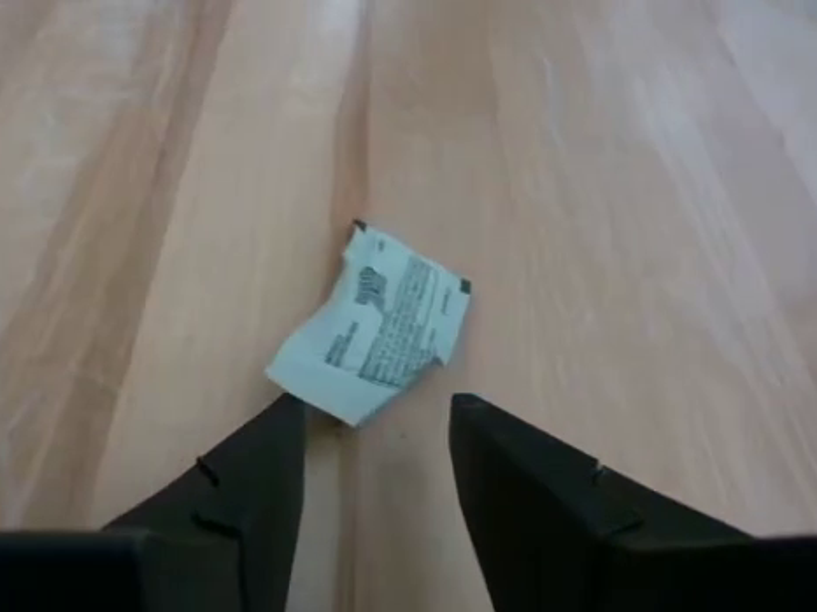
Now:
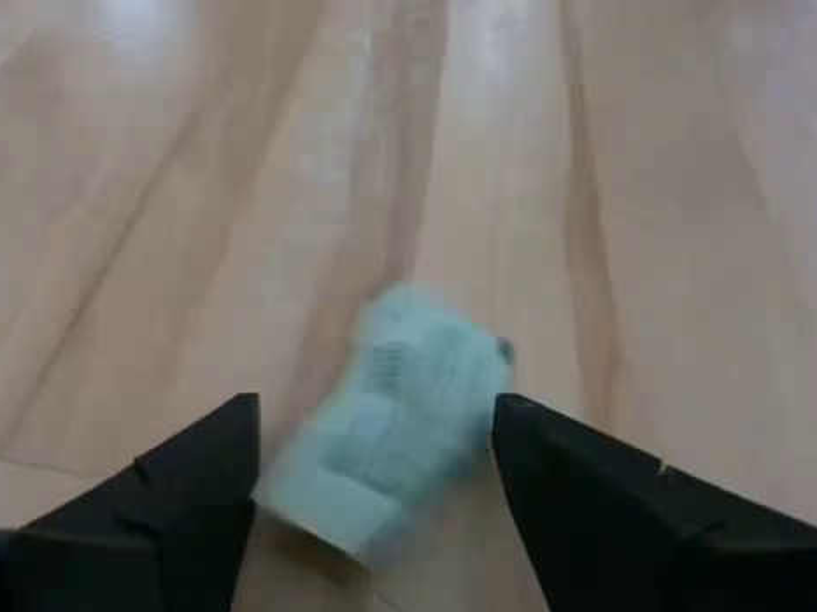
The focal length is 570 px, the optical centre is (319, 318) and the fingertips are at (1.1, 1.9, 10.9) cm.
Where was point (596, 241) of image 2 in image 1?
[360, 134]
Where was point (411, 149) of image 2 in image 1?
[201, 31]
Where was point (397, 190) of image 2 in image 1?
[184, 72]
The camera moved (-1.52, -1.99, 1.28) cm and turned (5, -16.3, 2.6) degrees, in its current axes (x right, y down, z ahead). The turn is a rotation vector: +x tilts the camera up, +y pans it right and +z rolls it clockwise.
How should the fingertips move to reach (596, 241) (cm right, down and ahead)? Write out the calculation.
Same point in image 1: (360, 134)
Lens distortion: small
Corrected for the turn = (360, 134) rotated by (-5, 16.3, -2.6) degrees = (520, 173)
Shift in x = 520 - 596 = -76 px
Pixels from centre = 520 - 319 = 201 px
Depth = (focal length * move right - pixels from centre * move ahead) / shift = (570 * (-1.52) - 201 * 1.28) / (-76) = (-866.4 - 257.28) / (-76) = -1123.68 / (-76) = 14.8 cm
Right of the camera = (x - centre x) * depth / focal length = (596 - 319) * 14.8 / 570 = 7.2 cm
Down from the camera = (y - centre y) * depth / focal length = (241 - 318) * 14.8 / 570 = -2.0 cm
From the fingertips = (right, down, depth) - fingertips = (7.2, -2.0, 14.8) - (1.1, 1.9, 10.9) = (6.1, -3.9, 3.9) cm
Between the fingers? no
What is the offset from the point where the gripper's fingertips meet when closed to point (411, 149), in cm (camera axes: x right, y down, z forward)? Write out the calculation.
Same point in image 1: (201, 31)
Lens distortion: small
Corrected for the turn = (201, 31) rotated by (-5, 16.3, -2.6) degrees = (355, 98)
Shift in x = 355 - 411 = -56 px
Pixels from centre = 355 - 319 = 36 px
Depth = (focal length * move right - pixels from centre * move ahead) / shift = (570 * (-1.52) - 36 * 1.28) / (-56) = (-866.4 - 46.08) / (-56) = -912.48 / (-56) = 16.3 cm
Right of the camera = (x - centre x) * depth / focal length = (411 - 319) * 16.3 / 570 = 2.6 cm
Down from the camera = (y - centre y) * depth / focal length = (149 - 318) * 16.3 / 570 = -4.8 cm
From the fingertips = (right, down, depth) - fingertips = (2.6, -4.8, 16.3) - (1.1, 1.9, 10.9) = (1.5, -6.7, 5.4) cm
Between the fingers? no
